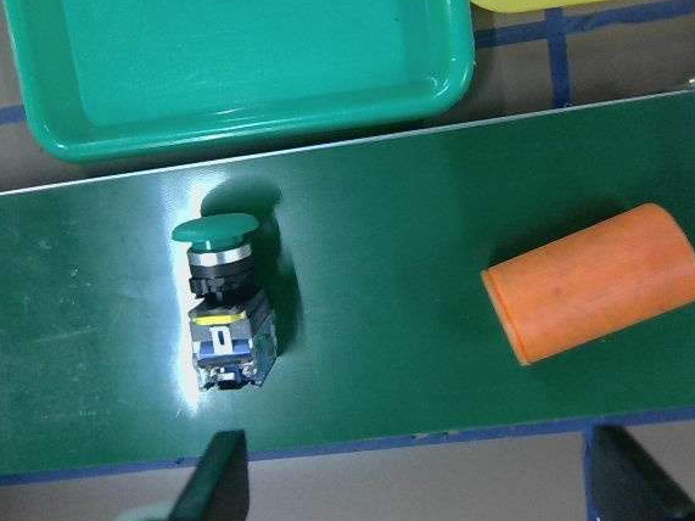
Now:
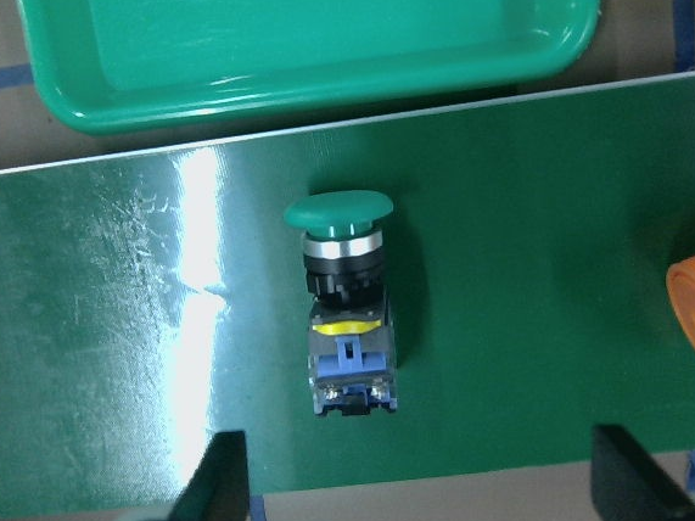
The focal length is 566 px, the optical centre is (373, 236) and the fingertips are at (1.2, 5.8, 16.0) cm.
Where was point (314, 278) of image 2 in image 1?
[193, 281]
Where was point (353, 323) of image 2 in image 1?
[221, 316]
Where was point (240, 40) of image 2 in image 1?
[193, 85]
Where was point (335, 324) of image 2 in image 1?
[206, 317]
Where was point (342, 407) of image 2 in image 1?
[220, 383]
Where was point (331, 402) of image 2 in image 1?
[212, 379]
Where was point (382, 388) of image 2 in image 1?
[250, 369]
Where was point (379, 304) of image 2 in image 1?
[247, 302]
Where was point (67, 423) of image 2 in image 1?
[19, 399]
